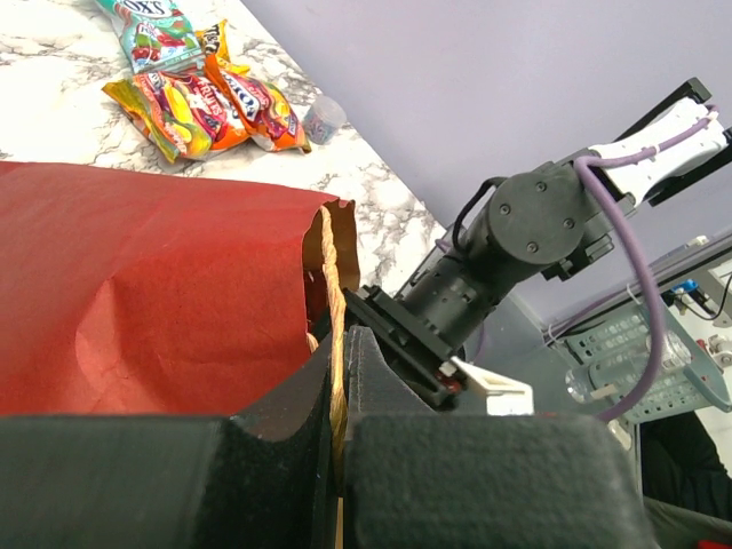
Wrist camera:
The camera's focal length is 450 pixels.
Distance of point x=507, y=117 from the lens in centimetres? Digits only. 76.8
Distance of point x=609, y=518 from the lens in centimetres? Digits only. 2.8
Distance of point x=367, y=350 from the lens in centimetres? Digits only. 11.8
Distance of point x=558, y=502 from the lens in centimetres? Digits only. 2.9
Distance of point x=446, y=73 from the lens in centimetres? Digits only. 77.8
Distance of point x=587, y=333 from the lens in centimetres? Digits only. 86.1
i need the depth for point x=498, y=205
[centimetres] Digits only. 26.0
Tell me how far it is between point x=446, y=73 and point x=367, y=350. [centimetres] Digits only. 77.3
